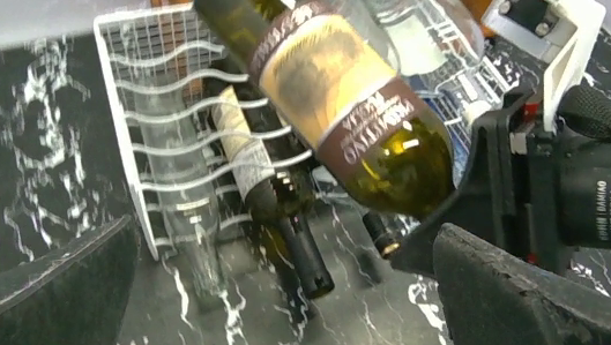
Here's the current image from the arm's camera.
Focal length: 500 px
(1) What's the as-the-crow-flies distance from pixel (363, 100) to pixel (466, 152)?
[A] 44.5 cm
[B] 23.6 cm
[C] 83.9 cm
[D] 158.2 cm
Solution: [B]
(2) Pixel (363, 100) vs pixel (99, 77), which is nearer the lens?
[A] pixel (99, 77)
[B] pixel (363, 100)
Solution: [B]
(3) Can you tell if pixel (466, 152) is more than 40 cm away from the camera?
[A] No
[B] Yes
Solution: [B]
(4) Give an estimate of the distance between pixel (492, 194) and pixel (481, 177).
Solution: 1.2 cm
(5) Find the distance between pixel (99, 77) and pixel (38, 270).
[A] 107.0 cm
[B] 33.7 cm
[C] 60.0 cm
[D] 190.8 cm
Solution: [C]
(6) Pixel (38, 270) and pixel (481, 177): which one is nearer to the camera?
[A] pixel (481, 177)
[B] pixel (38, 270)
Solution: [B]
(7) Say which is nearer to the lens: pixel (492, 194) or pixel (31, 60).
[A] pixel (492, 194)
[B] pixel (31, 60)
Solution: [A]
